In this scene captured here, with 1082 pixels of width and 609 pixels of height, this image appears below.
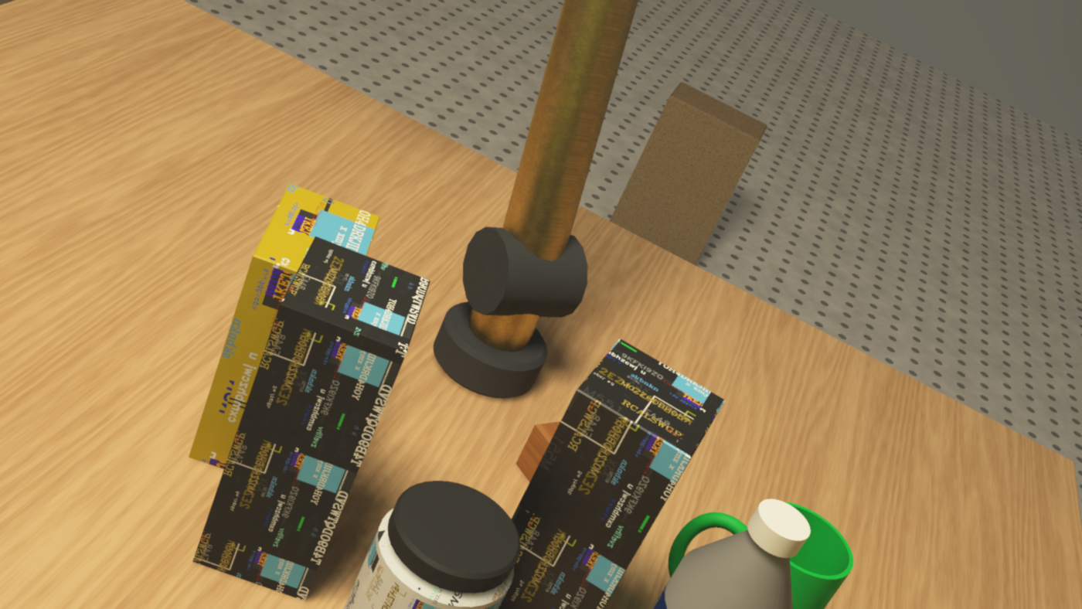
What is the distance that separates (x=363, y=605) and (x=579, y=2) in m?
0.44

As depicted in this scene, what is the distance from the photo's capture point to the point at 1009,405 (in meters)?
2.81

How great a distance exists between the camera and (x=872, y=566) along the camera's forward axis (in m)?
1.01

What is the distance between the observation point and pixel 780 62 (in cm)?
422.9

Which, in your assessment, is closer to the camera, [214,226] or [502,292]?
[502,292]

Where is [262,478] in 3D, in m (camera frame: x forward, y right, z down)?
(0.720, -0.154, 0.096)

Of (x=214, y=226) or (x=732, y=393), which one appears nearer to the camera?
(x=214, y=226)

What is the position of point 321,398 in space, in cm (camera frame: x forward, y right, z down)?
(68.9, -11.6, 5.0)

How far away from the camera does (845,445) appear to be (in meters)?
1.15

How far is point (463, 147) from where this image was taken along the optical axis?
134.2cm

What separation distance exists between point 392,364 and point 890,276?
2630mm

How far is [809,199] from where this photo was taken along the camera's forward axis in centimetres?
334.5

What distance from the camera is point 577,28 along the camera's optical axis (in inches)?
35.54

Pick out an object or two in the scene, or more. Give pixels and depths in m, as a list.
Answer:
- box (310, 416): 0.695 m

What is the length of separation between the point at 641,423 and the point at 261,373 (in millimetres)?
202

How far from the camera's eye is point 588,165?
37.31 inches

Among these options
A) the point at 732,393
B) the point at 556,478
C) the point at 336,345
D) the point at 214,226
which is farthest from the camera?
the point at 732,393

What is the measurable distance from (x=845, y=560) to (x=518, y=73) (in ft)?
8.48
